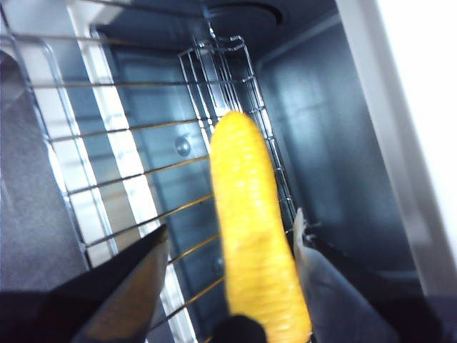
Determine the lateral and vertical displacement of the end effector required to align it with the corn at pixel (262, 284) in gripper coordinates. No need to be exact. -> 14 millimetres right, 35 millimetres down
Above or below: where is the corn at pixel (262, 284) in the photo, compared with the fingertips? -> below
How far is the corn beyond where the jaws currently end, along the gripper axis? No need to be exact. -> about 10 millimetres
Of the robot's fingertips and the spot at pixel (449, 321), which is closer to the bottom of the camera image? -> the spot at pixel (449, 321)
